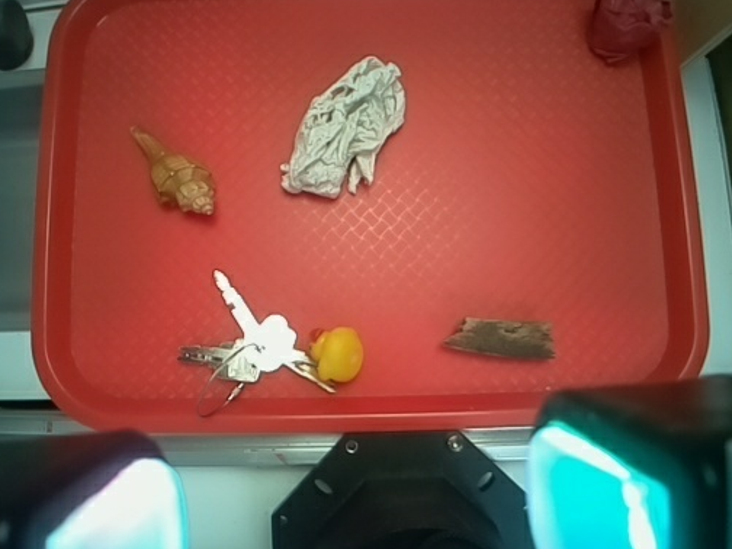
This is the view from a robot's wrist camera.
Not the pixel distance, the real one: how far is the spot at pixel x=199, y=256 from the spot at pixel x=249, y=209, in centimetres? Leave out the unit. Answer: 4.2
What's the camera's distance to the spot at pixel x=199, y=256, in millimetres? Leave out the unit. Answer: 294
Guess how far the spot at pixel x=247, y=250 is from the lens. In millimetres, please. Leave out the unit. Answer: 294
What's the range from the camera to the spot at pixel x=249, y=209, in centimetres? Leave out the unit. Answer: 29.8
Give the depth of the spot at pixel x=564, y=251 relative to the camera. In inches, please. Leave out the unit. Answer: 11.7
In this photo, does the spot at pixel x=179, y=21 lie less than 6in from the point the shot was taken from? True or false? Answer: False
